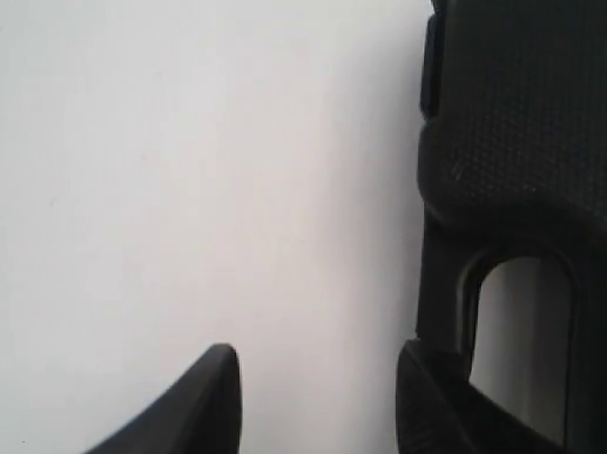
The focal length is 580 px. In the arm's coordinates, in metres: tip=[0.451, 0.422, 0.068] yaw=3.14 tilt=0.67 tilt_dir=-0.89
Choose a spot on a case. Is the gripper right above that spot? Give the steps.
Case: pixel (555, 141)
Where the gripper would land: (416, 393)
Error right in the picture ≈ 0.047 m
Error up in the picture ≈ 0.062 m
Picture right, in the arm's axes = (cos(yaw), sin(yaw)) = (cos(3.14), sin(3.14)) = (-1.000, 0.002)
Picture up, in the arm's axes = (-sin(yaw), cos(yaw)) = (-0.002, -1.000)
Move = error right * picture right + error up * picture up = 0.047 * (-1.000, 0.002) + 0.062 * (-0.002, -1.000) = (-0.047, -0.062) m
New position = tip + move = (0.451, 0.422) + (-0.047, -0.062) = (0.404, 0.360) m
Distance to move = sqrt((-0.047)^2 + (-0.062)^2) = 0.078 m
Lined up (within 0.02 m)? 0.078 >= 0.02, so no
